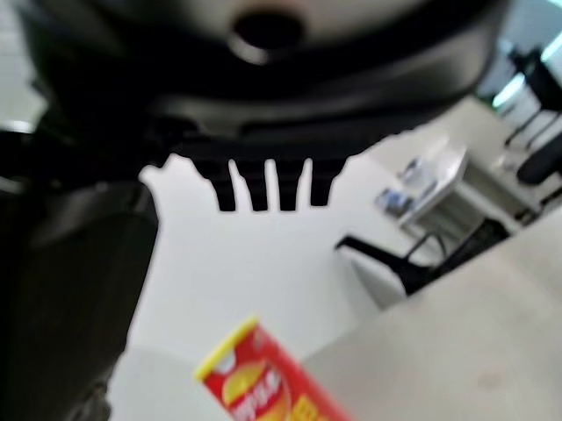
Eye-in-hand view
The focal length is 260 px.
Operator: What is the distance between the camera and the spot at x=313, y=306? (Unit: centimeters) Leave out the unit.
Robot: 98.2
Operator: Quick one: the spot at x=531, y=283 or the spot at x=200, y=37, which is farther out from the camera?
Robot: spot at x=531, y=283
Operator: Guess how far the spot at x=464, y=376 is from the lens. (Unit: centimeters) Leave out the unit.
Robot: 26.9
Operator: What depth would a depth sensor at the camera report for the spot at x=268, y=289? (Unit: centimeters) Leave out the unit.
Robot: 86.2
Operator: Looking at this photo, what's the depth of the spot at x=281, y=296? (Unit: centimeters) Leave out the unit.
Robot: 90.1
Operator: Report the point-to-point distance between the spot at x=313, y=306 and the spot at x=281, y=296. (Unit: centimeters) Leave out the unit.
Robot: 15.9
Operator: The spot at x=88, y=401: more than 20cm from the lens or not? Return a boolean.
Robot: false
